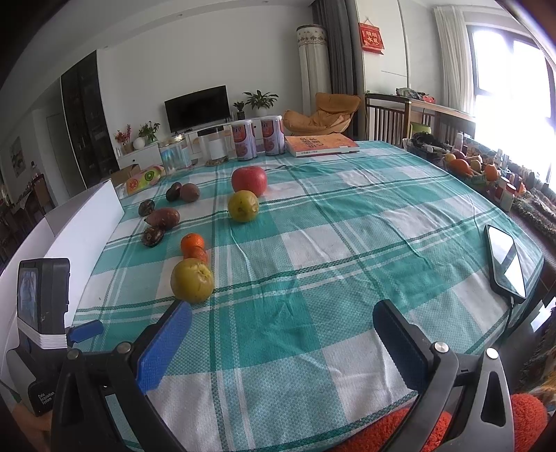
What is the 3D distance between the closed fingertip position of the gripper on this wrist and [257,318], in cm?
8.6

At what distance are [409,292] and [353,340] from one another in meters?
0.09

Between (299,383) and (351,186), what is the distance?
36.6 cm

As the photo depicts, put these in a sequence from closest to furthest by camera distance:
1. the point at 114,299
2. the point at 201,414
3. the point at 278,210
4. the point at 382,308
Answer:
the point at 382,308, the point at 201,414, the point at 114,299, the point at 278,210

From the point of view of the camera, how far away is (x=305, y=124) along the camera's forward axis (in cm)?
194.2

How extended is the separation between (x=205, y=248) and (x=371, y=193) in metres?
0.31

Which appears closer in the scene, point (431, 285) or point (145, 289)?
point (431, 285)

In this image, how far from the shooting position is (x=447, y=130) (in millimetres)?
2106

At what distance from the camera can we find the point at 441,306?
0.585ft

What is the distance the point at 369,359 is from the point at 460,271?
0.18 m

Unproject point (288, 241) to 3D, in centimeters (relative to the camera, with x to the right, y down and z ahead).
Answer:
(1.0, 0.3, 29.2)

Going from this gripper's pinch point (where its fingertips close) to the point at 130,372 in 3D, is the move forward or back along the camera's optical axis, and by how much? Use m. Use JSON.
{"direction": "back", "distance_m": 0.080}

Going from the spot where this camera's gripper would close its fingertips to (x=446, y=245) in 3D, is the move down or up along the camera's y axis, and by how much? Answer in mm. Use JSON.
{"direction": "up", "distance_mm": 26}

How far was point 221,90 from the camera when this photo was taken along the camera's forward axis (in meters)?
2.28

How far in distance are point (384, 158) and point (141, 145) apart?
3084 millimetres

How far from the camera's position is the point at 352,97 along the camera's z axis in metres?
1.88

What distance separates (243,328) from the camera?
0.19 metres

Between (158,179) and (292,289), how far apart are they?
551 millimetres

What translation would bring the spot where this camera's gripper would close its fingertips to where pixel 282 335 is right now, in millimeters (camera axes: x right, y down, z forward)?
(0, 53, 56)

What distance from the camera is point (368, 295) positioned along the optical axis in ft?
0.68

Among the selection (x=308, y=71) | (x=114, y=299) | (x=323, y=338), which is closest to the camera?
(x=323, y=338)

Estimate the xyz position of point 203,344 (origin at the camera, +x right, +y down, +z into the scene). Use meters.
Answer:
(-0.075, 0.102, 0.179)

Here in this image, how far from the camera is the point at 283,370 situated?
0.513 ft

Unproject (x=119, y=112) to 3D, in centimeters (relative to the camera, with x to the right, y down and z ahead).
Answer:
(-234.0, -182.7, 199.5)

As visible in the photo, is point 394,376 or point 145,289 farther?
point 145,289

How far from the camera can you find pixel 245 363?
0.537 feet
